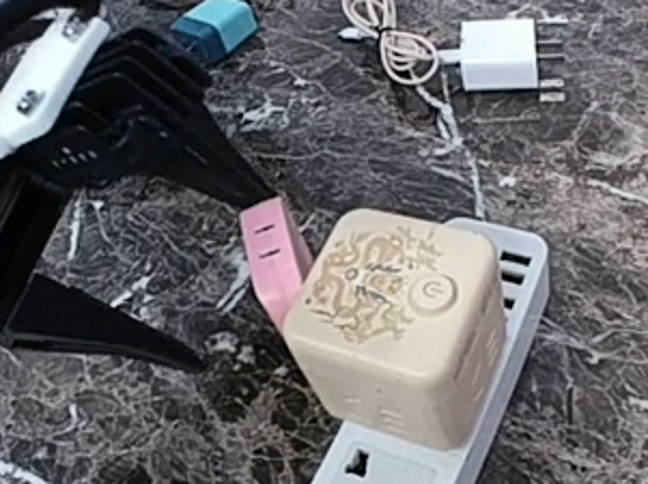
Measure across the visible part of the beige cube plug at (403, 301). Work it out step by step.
Physical size: about 6.9 cm
Opposite edges: (364, 423), (429, 225)
Apparent size = sqrt((429 - 364)^2 + (423 - 225)^2) = 208 px
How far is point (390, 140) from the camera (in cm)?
39.1
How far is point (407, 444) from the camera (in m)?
0.26
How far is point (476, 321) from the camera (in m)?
0.21
